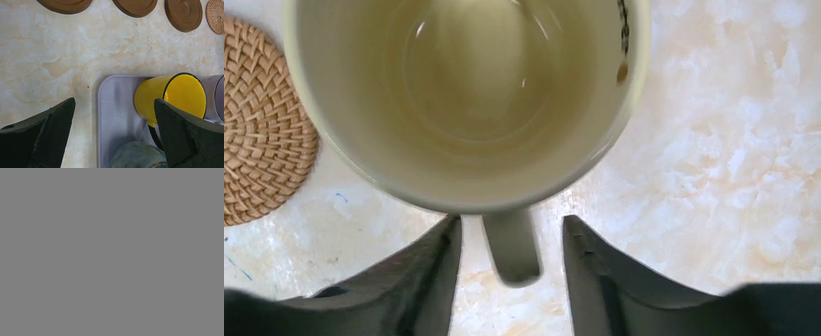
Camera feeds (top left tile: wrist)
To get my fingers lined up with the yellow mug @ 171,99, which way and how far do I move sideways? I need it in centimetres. right by 11.3 centimetres
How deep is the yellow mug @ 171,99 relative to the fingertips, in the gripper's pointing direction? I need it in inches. roughly 2.7 inches
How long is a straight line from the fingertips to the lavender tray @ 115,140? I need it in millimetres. roughly 123 millimetres
